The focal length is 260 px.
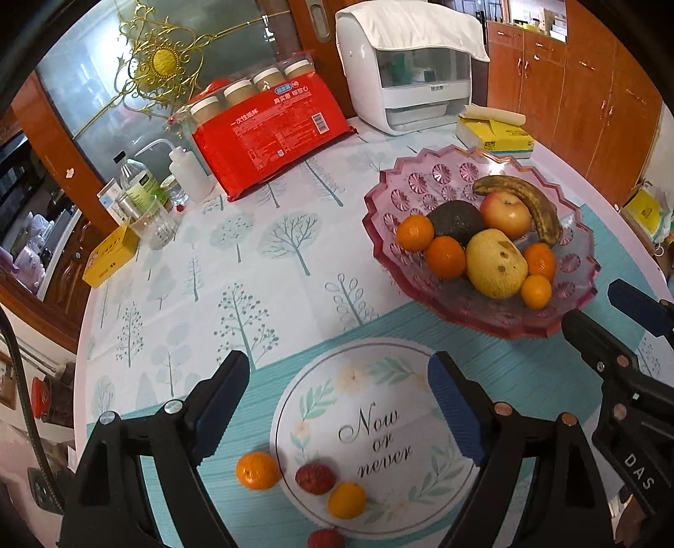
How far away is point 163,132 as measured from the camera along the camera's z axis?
0.443 metres

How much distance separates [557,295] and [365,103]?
48.2 cm

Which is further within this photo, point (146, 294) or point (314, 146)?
point (314, 146)

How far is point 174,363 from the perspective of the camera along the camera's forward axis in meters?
0.288

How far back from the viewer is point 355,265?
310 mm

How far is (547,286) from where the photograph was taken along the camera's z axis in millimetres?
182

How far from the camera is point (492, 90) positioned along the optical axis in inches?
52.88

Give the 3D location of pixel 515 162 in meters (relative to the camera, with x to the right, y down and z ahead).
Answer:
(0.249, -0.171, 0.265)

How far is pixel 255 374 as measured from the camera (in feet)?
0.860

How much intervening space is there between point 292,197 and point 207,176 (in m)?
0.239

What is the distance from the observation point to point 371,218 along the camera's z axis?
0.812ft

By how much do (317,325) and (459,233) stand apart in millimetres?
182

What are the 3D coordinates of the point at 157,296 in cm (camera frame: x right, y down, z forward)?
(-30.0, 1.8, 36.1)

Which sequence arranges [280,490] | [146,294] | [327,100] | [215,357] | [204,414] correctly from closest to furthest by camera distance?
1. [204,414]
2. [280,490]
3. [215,357]
4. [146,294]
5. [327,100]

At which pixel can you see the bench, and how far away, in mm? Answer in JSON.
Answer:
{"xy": [236, 270], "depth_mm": 349}

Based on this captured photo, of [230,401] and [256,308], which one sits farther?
[256,308]

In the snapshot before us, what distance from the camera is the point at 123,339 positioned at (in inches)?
13.02

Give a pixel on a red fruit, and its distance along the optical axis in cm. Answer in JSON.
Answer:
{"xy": [315, 477], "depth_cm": 17.3}

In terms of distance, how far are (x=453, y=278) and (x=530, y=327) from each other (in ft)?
0.316
